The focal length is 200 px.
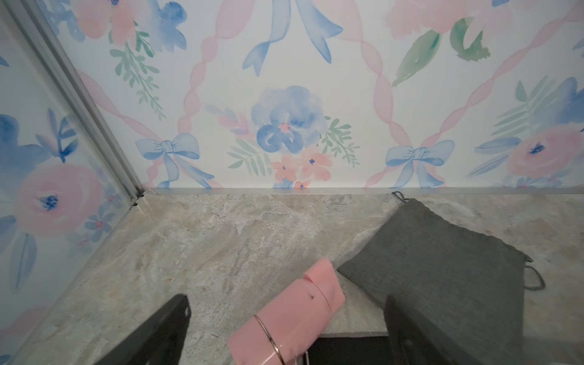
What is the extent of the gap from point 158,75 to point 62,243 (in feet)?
1.133

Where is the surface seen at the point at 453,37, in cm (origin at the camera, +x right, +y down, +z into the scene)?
(27.6, -23.2, 33.9)

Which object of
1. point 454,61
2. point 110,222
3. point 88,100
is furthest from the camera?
point 110,222

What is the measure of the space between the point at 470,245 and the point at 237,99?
0.498 meters

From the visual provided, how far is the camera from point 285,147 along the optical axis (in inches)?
18.45

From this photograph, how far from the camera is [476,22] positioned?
0.327 m

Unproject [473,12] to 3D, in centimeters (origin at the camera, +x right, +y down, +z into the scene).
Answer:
(29.0, -25.4, 31.9)

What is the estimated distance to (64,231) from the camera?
0.385 m

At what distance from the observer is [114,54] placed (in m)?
0.379

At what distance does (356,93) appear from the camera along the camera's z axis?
39.7 centimetres

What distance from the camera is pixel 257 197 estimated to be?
485mm

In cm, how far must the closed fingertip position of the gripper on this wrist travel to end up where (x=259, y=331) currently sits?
16.7

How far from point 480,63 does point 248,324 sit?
53.8 cm

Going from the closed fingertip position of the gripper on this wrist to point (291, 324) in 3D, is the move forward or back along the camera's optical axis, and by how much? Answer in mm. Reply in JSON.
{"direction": "forward", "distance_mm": 137}

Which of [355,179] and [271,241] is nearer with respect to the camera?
[271,241]

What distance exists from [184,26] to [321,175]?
38.5cm

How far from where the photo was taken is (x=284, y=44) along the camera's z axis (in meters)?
0.357

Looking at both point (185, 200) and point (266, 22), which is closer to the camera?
point (266, 22)

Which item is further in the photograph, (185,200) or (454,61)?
(185,200)

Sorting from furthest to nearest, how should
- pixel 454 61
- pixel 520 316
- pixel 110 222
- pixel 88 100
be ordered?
pixel 110 222
pixel 88 100
pixel 454 61
pixel 520 316

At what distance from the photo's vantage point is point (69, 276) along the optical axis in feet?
1.254

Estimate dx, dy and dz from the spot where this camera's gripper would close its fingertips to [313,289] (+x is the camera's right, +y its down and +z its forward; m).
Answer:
(0.032, 0.073, 0.165)

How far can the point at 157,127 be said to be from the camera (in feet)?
1.496

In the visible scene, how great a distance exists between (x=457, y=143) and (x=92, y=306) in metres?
0.739

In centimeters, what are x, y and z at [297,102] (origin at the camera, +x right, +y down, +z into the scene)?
(2.0, -15.8, 41.1)

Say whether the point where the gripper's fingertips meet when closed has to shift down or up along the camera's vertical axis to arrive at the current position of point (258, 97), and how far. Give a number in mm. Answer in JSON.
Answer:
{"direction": "up", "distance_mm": 217}

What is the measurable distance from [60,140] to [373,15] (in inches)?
23.45
